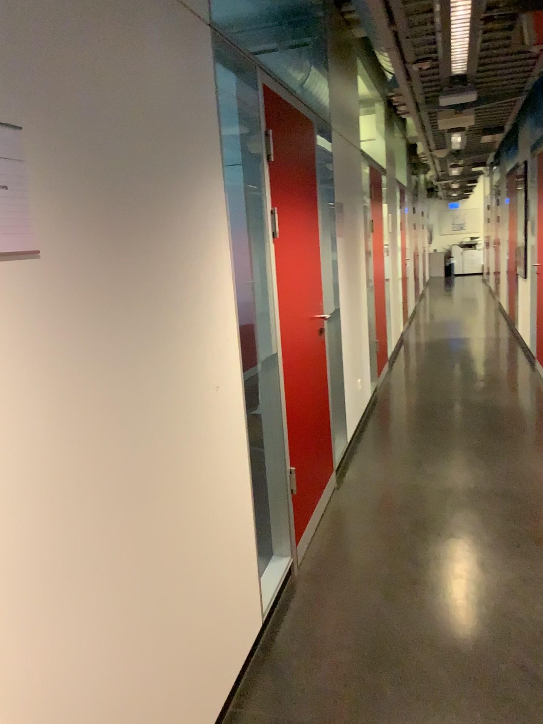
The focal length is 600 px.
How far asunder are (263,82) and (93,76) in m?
1.42

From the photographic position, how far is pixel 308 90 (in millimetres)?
3637

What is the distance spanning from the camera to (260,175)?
8.30 feet

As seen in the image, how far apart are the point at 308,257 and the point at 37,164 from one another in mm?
2238

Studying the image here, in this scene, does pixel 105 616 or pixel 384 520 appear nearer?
pixel 105 616

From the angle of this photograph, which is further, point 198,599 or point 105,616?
point 198,599

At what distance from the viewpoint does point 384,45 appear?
8.93ft

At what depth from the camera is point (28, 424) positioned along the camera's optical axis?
3.44 ft

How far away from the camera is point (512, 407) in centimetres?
495

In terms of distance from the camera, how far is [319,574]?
2705 millimetres

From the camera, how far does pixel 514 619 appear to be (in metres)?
2.29

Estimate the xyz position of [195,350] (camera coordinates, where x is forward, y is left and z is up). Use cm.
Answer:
(175, 22, 1)

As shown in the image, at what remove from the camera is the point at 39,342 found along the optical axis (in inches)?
42.6

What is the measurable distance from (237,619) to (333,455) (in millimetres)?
1787

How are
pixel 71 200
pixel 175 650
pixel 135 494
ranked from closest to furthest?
pixel 71 200 → pixel 135 494 → pixel 175 650

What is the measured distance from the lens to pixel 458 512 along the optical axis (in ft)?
10.4

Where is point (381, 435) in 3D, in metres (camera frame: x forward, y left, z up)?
(4.52, -0.84, -0.61)

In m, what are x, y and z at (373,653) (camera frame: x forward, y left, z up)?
(2.15, -0.37, -1.07)

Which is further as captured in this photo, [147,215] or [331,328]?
[331,328]

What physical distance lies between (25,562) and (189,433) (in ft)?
2.32

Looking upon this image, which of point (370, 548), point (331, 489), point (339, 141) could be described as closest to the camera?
point (370, 548)

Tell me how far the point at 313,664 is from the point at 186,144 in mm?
1784

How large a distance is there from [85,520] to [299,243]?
6.79 ft
